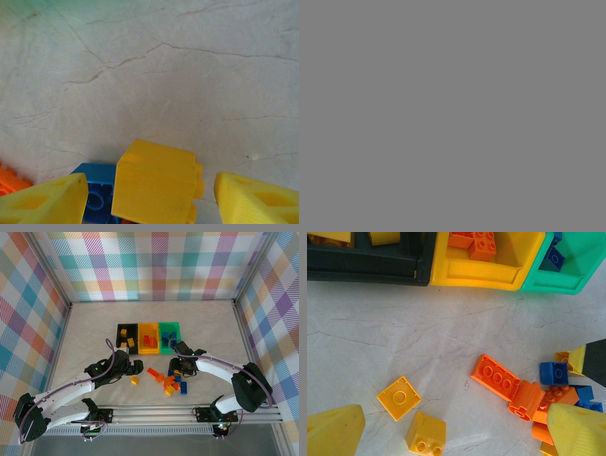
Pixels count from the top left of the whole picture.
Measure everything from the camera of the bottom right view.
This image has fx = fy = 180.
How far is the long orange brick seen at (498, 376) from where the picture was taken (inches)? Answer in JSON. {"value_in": 9.1}
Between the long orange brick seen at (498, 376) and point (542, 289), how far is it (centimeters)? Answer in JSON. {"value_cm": 13.5}
